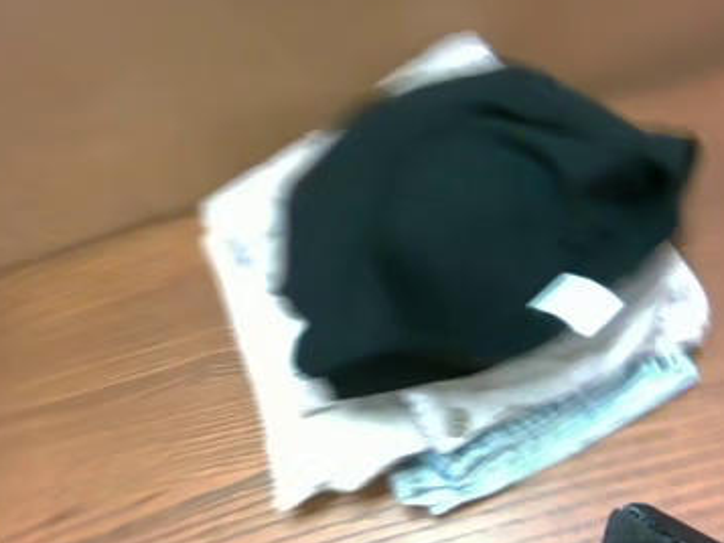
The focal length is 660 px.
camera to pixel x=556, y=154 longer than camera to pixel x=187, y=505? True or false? false
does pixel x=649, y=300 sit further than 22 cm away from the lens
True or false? true
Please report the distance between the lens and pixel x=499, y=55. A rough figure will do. approx. 53 cm
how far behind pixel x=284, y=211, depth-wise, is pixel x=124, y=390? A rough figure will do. approx. 9 cm
